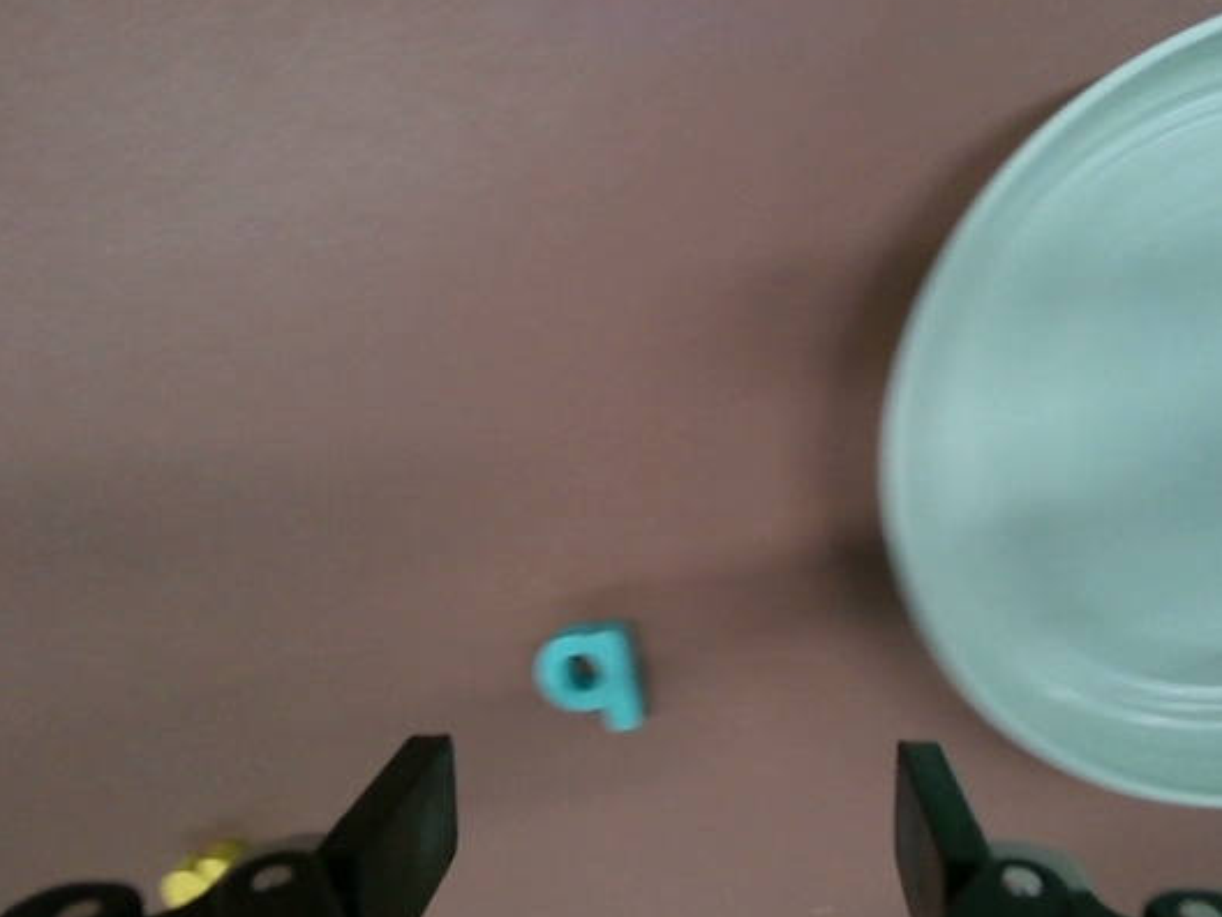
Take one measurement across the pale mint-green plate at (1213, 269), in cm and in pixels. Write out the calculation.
Real size: about 18.6 cm
Opposite edges: (1178, 35), (1178, 800)
Size in pixels = 800 - 35 = 765 px
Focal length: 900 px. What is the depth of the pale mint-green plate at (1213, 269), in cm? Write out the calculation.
Depth = focal length * real size / size in pixels = 900 * 18.6 / 765 = 21.9 cm
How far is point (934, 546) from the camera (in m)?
0.23
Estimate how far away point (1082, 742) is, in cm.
23.7
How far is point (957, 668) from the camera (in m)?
0.22
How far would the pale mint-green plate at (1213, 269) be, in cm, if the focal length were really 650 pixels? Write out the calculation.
Depth = focal length * real size / size in pixels = 650 * 18.6 / 765 = 15.8 cm
